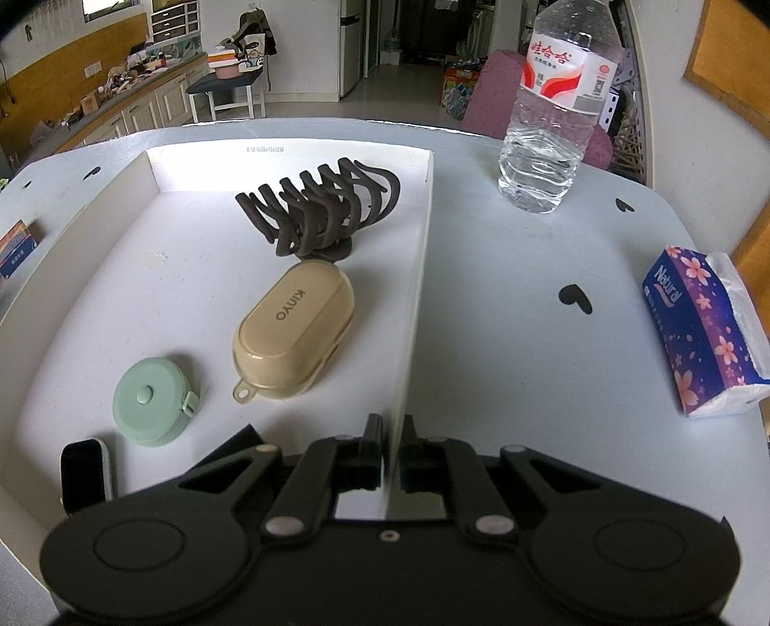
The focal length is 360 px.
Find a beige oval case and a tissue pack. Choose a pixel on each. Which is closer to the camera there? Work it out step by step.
Beige oval case: pixel (287, 337), depth: about 15.2 cm
Tissue pack: pixel (693, 318), depth: about 17.4 cm
Comparison: 15.2 < 17.4
Closer: beige oval case
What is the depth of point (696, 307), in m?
0.17
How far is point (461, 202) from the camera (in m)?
0.29
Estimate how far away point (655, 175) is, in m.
0.39
